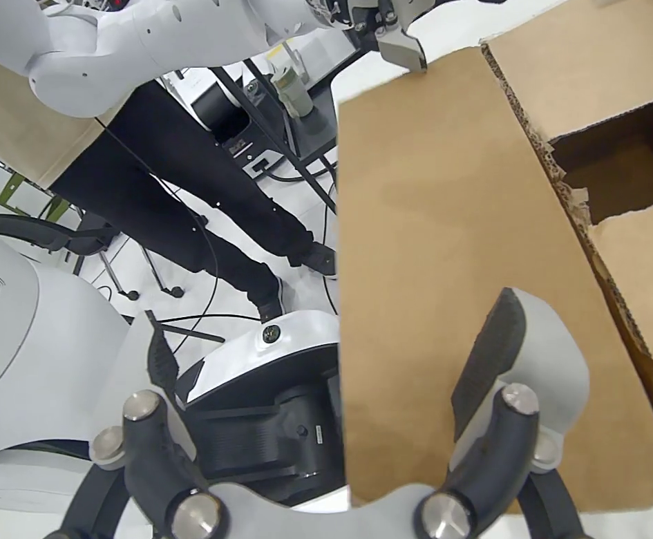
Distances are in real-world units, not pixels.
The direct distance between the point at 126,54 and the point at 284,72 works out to 595 mm.
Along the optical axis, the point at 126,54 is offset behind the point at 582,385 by 345 mm.
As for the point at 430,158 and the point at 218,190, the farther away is the point at 218,190.
